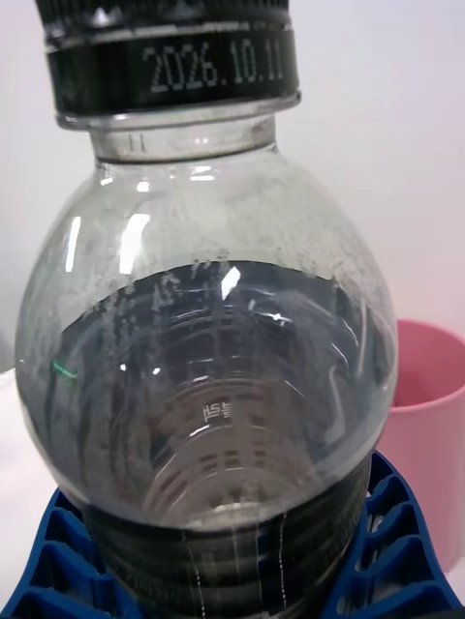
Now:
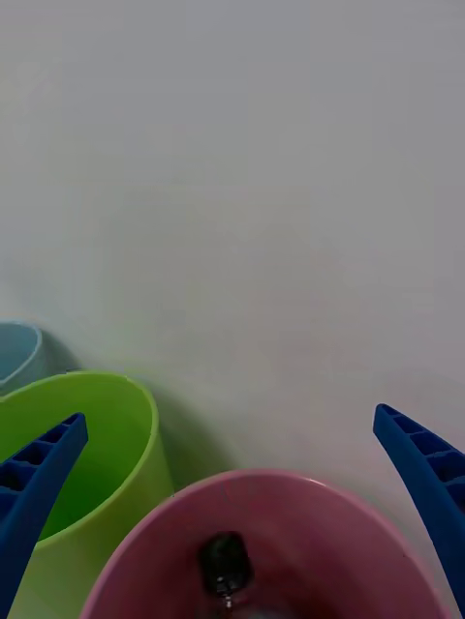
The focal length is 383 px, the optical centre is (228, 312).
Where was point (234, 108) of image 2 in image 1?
[348, 129]
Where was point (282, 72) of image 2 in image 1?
[373, 111]
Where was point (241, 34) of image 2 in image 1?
[353, 97]
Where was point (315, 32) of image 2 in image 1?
[388, 94]
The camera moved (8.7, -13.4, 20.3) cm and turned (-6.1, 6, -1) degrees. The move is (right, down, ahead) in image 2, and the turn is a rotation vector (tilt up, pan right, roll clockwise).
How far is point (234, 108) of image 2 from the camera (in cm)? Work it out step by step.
Match in image 1: (348, 129)
Lens distortion: small
Without the rotation = (348, 129) rotated by (6.1, -6, 1) degrees = (314, 84)
Disparity in x = 314 − 234 = 80 px
Pixels from centre = 314 − 228 = 86 px
Depth = (focal length × move right − pixels from centre × move ahead) ÷ disparity = (383 × 8.7 − 86 × 20.3) ÷ 80 = (3332.1 − 1745.8) ÷ 80 = 1586.3 ÷ 80 = 19.8 cm
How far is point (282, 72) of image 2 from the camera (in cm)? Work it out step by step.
Match in image 1: (373, 111)
Lens distortion: too large to triangulate
Depth ≈ 17.1 cm
